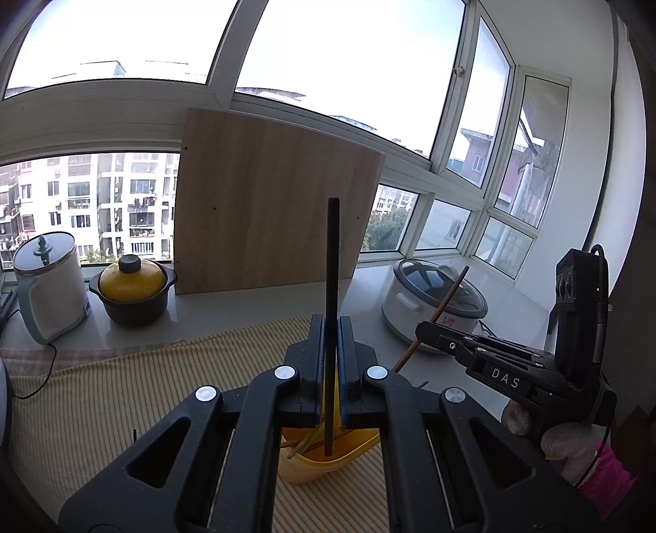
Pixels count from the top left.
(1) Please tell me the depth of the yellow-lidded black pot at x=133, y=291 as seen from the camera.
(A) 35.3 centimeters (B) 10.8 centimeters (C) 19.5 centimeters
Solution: A
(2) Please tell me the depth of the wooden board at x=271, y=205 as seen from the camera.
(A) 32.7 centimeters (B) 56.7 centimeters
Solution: B
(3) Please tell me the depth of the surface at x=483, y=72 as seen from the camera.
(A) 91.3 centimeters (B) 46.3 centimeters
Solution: A
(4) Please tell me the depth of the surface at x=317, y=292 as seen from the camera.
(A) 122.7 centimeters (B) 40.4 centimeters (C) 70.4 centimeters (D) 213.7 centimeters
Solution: C
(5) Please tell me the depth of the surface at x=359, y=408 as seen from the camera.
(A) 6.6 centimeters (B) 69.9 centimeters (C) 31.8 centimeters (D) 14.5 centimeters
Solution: A
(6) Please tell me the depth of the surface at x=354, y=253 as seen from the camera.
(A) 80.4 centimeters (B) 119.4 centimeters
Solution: A
